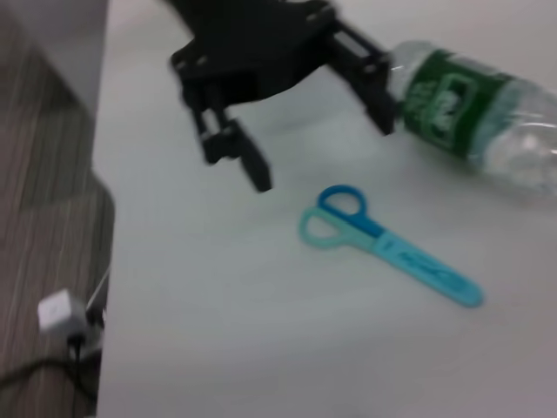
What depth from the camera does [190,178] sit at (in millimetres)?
409

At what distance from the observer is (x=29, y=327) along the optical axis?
1254 millimetres

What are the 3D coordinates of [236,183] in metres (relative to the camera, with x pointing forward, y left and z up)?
(0.396, 0.036, 0.020)

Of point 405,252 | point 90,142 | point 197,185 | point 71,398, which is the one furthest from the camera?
point 90,142

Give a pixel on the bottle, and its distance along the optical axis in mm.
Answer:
(470, 110), 316 mm

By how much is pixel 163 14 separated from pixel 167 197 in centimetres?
24.8

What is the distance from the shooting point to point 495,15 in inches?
17.30

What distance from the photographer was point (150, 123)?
458 mm

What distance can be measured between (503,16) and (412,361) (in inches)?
11.94

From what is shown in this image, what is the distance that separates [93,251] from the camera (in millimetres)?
1337

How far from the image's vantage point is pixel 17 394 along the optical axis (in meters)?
1.163

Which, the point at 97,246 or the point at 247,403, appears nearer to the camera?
the point at 247,403

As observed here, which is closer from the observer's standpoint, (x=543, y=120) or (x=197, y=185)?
(x=543, y=120)

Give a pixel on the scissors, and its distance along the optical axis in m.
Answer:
[386, 247], 0.327 m

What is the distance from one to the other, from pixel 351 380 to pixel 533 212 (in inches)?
6.01

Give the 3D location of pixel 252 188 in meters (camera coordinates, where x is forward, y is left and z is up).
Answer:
(0.389, 0.023, 0.016)

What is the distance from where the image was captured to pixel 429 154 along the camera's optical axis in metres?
0.371

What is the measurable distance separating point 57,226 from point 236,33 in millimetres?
1278

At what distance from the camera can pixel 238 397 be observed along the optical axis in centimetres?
30.1
